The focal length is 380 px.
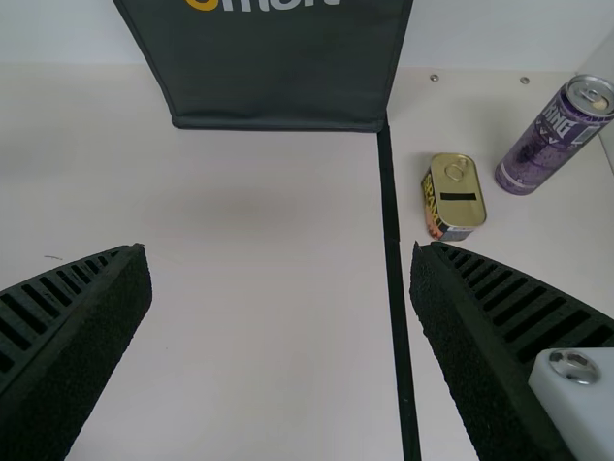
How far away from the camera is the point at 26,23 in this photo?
20.85 inches

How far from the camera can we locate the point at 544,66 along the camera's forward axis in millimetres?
588

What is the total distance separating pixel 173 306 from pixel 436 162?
0.35 meters

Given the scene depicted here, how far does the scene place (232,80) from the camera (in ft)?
1.52

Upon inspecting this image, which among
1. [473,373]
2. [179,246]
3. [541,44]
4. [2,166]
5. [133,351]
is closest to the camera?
[473,373]

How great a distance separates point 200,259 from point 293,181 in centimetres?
15.6

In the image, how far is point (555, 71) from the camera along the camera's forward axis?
595 mm

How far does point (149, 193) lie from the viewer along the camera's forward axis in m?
0.49

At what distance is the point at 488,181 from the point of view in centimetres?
50.9

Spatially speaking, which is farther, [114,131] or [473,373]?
[114,131]

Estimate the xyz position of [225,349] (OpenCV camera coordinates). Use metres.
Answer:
(-0.089, 0.130, 0.414)

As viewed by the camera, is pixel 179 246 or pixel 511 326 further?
pixel 179 246

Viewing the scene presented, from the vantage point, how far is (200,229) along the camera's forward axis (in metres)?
0.47

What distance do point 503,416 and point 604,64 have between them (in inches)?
26.78

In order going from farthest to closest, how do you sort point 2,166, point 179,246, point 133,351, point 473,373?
point 2,166 → point 179,246 → point 133,351 → point 473,373

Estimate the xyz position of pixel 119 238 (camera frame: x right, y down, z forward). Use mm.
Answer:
(-231, 10, 469)

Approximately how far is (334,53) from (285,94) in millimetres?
86

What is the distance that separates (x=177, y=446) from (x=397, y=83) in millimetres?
552

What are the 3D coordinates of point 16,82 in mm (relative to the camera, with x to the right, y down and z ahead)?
(-440, -223, 571)

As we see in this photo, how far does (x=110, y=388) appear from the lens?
397 mm

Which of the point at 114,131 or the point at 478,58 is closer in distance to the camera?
the point at 114,131

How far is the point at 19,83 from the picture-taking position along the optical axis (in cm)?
57.1

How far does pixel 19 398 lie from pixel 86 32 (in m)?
0.63
